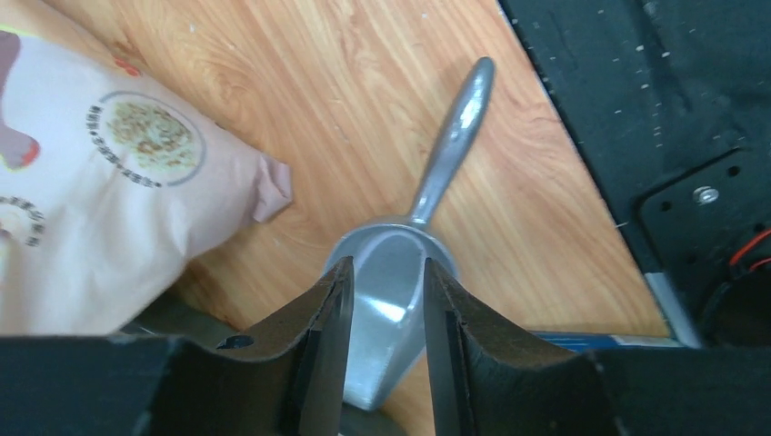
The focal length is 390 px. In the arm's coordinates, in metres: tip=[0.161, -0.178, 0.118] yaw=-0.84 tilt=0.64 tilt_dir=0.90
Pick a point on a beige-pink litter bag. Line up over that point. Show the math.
Beige-pink litter bag: pixel (135, 185)
Where the gripper would land: (406, 216)
Error right in the image ~ -0.120 m
Error up in the image ~ 0.024 m
Image right, in the arm's axes = (cos(yaw), sin(yaw)) = (cos(-0.84), sin(-0.84)) = (0.667, -0.745)
Image up, in the arm's axes = (-sin(yaw), cos(yaw)) = (0.745, 0.667)
Move = error right * image right + error up * image up = -0.120 * (0.667, -0.745) + 0.024 * (0.745, 0.667) = (-0.062, 0.105) m
Goal = tip + move = (0.161, -0.178) + (-0.062, 0.105) = (0.099, -0.073) m
Distance to move = sqrt((-0.062)**2 + 0.105**2) = 0.122 m
Already lined up (within 0.02 m)? 0.122 >= 0.02, so no
